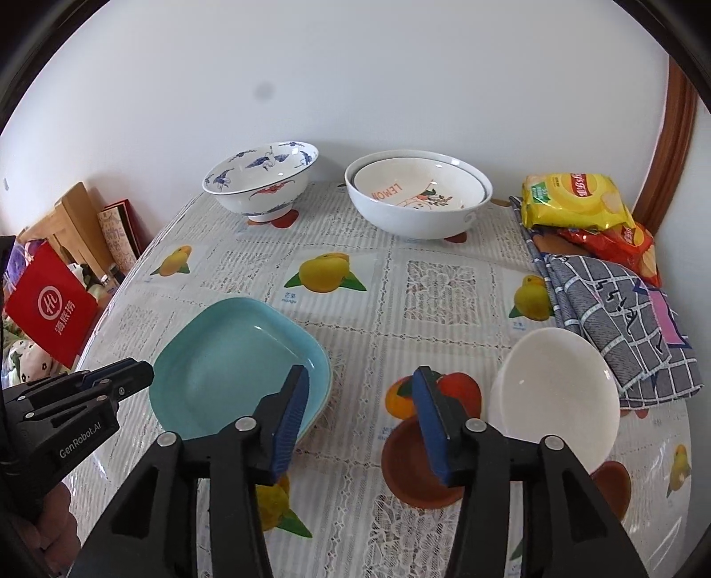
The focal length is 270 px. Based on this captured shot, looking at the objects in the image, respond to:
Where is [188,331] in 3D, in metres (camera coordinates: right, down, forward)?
(-0.158, 0.026, 0.213)

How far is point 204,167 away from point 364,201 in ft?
1.34

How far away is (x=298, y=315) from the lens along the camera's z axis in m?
0.28

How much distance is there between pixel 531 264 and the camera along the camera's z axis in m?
0.32

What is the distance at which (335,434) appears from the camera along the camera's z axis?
0.20 meters

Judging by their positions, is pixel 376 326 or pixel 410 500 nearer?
pixel 410 500

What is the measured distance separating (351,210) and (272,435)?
0.37 meters

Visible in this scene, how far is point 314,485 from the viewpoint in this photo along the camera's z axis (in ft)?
0.57

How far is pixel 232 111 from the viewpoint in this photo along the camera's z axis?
0.37 metres

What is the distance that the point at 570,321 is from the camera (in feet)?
0.74

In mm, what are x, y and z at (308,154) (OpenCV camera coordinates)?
(-84, -235, 382)

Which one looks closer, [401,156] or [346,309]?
[346,309]

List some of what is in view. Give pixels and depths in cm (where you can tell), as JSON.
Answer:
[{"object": "blue-and-white crane bowl", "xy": [262, 182]}, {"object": "plain white bowl", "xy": [555, 395], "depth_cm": 20.1}, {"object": "turquoise square plate", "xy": [231, 369], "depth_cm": 22.2}, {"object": "small brown dish", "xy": [409, 466], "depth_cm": 16.8}, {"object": "folded checked cloth", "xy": [622, 320]}]

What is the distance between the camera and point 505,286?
0.936 feet

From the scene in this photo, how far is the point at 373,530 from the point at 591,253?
0.47 m

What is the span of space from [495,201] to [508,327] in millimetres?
273

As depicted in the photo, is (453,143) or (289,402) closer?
(289,402)

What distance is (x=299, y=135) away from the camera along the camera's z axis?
40.7 cm
